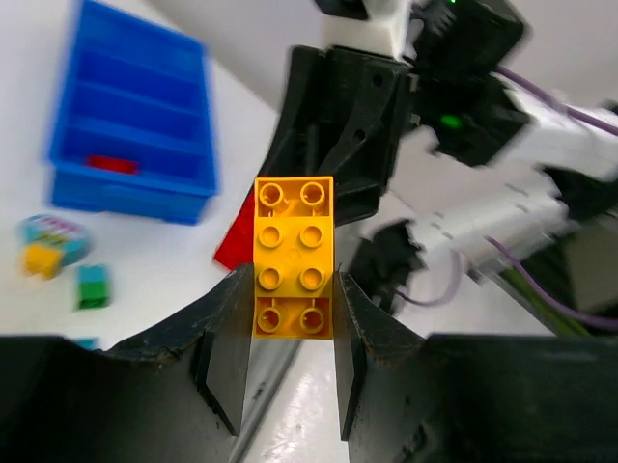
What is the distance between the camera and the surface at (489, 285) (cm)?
90.3 centimetres
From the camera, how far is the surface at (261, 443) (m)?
0.438 metres
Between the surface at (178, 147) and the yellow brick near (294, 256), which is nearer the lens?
The yellow brick near (294, 256)
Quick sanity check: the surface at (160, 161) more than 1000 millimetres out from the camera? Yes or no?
No
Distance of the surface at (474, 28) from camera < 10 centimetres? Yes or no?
No
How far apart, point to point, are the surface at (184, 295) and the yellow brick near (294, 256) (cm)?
38.5 centimetres
